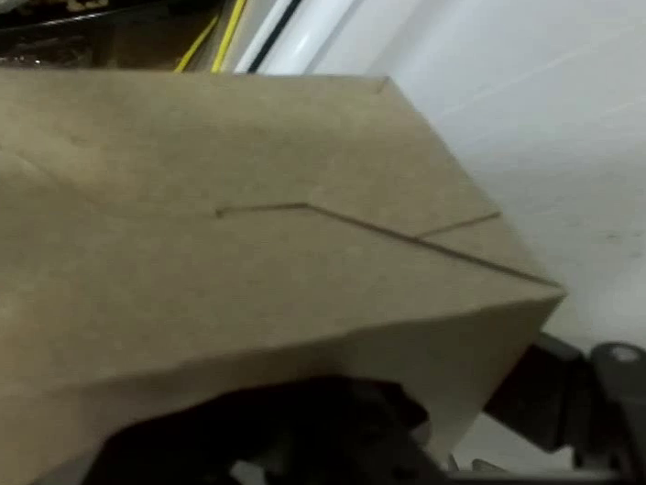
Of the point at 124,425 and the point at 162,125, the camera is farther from the point at 162,125.
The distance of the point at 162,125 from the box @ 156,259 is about 0.039 metres.
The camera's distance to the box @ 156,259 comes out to 0.112 metres.
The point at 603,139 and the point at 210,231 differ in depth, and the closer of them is the point at 210,231.
